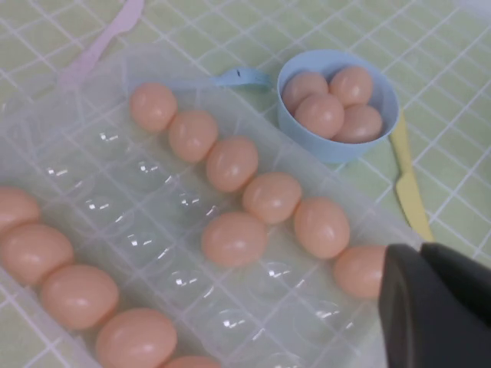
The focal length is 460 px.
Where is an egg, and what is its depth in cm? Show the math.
Location: (139, 339)
Endpoints: (97, 338), (176, 338)
Size in the image = 176 − 97 = 79 px
Real size ≈ 5.2 cm
Depth = focal length × real size / size in the image = 460 × 5.2 / 79 = 30.3 cm
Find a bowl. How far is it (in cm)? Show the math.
Location: (326, 61)
Endpoints: (284, 65), (381, 140)
Size in the image = √((381 − 284)² + (140 − 65)²) = 123 px
Real size ≈ 12.0 cm
Depth = focal length × real size / size in the image = 460 × 12.0 / 123 = 44.9 cm
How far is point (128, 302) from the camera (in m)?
0.35
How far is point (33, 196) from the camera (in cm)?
38.7
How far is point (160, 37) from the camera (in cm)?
51.8
